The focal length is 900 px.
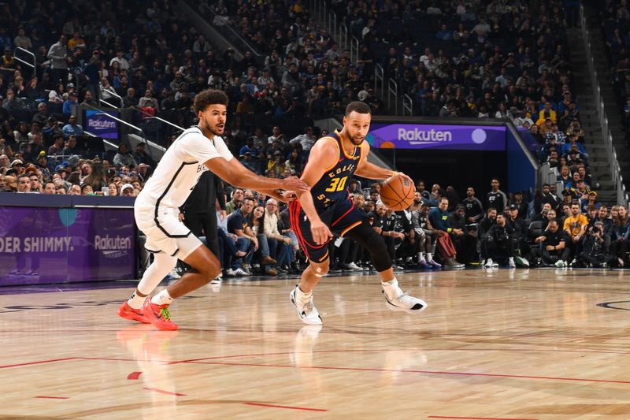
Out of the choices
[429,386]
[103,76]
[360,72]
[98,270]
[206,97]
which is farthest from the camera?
[360,72]

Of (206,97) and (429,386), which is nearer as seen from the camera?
(429,386)

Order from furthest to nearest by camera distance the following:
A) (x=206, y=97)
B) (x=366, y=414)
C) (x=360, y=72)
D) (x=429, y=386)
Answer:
1. (x=360, y=72)
2. (x=206, y=97)
3. (x=429, y=386)
4. (x=366, y=414)

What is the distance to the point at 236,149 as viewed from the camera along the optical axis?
22.7m

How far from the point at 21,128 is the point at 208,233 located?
366 inches

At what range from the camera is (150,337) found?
23.9 ft

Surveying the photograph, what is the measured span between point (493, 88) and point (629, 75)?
4440 mm

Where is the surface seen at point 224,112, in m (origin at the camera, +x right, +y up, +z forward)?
(-0.77, 0.83, 7.70)

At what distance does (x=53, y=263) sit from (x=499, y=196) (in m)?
12.2

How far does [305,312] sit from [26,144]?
12.3m

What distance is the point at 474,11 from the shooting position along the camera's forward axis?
32.6 meters

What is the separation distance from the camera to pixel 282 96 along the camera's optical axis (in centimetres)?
2494

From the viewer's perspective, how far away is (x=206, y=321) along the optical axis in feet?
28.0

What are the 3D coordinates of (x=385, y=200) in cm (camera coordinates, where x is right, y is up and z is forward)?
(68, 9, 870)

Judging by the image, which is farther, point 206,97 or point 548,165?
point 548,165

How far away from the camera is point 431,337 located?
7176mm

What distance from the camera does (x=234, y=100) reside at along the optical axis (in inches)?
961

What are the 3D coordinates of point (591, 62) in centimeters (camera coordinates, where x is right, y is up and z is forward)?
(926, 494, 3027)

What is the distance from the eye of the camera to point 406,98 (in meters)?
26.5

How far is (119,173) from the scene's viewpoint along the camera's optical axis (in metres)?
18.5

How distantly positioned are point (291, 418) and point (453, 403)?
0.83 metres

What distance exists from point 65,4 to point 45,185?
1474cm

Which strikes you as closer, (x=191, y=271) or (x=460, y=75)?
(x=191, y=271)
